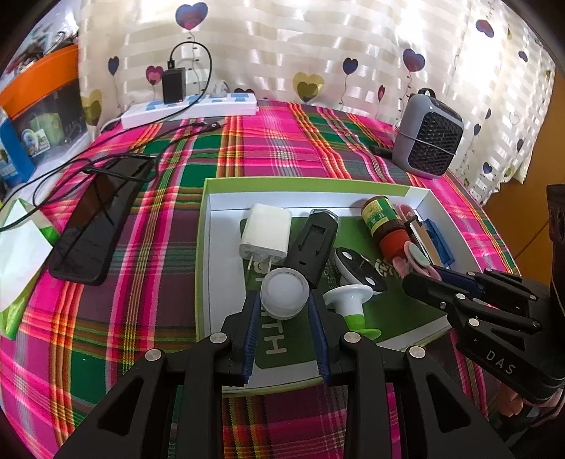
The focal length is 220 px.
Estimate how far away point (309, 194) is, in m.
0.18
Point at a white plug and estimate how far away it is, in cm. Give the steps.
Location: (265, 232)
Opposite edges: (243, 229), (288, 238)
Span in the image = sqrt((288 - 243)^2 + (238 - 229)^2) = 46 px
True span: about 3.2 cm
Depth = focal length * true span / span in the image = 220 * 3.2 / 46 = 15.3 cm
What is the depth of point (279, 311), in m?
0.11
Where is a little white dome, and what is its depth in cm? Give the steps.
Location: (285, 290)
Opposite edges: (275, 319), (292, 269)
Span in the image = sqrt((292 - 275)^2 + (319 - 269)^2) = 53 px
True span: about 3.0 cm
Depth = focal length * true span / span in the image = 220 * 3.0 / 53 = 12.5 cm
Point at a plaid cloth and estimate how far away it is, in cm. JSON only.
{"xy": [159, 282], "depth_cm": 13.4}
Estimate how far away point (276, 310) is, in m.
0.11
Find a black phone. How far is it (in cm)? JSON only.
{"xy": [95, 215], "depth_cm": 14.8}
